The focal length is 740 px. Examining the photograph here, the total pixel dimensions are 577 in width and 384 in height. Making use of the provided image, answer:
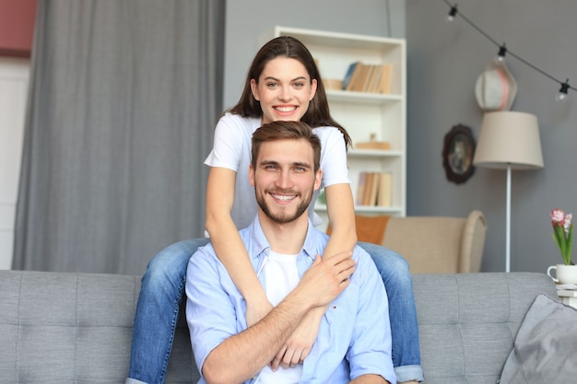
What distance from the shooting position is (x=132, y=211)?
464 centimetres

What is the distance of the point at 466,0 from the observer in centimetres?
457

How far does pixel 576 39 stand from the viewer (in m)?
3.57

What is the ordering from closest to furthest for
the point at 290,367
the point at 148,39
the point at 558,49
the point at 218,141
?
the point at 290,367 → the point at 218,141 → the point at 558,49 → the point at 148,39

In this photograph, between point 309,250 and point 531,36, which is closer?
point 309,250

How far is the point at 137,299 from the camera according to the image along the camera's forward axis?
2.01m

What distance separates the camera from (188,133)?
4.72 m

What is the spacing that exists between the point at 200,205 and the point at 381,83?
148 cm

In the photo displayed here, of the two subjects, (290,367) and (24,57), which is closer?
(290,367)

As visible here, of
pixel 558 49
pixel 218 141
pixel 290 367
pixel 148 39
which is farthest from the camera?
pixel 148 39

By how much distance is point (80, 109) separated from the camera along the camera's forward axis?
4.56m

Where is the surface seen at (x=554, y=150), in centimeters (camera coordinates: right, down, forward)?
(133, -21, 368)

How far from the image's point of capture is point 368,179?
496 cm

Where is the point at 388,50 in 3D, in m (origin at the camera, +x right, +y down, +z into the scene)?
(0.70, -0.99, 5.16)

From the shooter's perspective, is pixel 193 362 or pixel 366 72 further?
pixel 366 72

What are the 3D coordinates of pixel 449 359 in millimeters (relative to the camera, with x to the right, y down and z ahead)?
(465, 485, 2131)

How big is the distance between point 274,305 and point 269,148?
0.40m

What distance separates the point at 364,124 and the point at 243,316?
3.54m

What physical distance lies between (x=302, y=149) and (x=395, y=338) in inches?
22.4

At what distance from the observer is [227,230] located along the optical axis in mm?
1937

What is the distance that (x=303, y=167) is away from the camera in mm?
1910

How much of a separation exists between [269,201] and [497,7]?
9.43ft

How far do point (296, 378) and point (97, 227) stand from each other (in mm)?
3000
